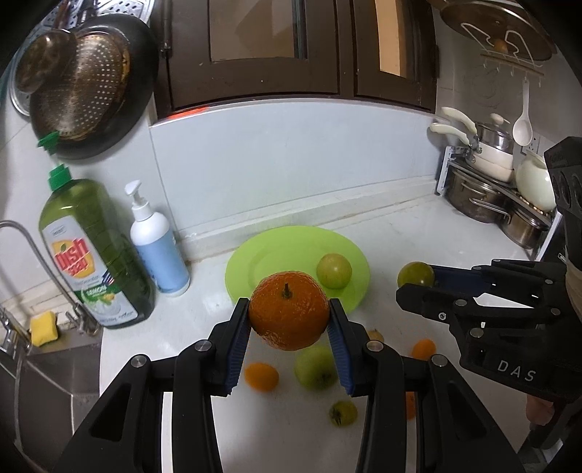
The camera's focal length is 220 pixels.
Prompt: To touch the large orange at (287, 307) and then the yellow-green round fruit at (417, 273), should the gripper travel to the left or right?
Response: right

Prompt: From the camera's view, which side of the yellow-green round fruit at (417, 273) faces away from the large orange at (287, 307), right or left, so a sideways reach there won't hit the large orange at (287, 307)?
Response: right

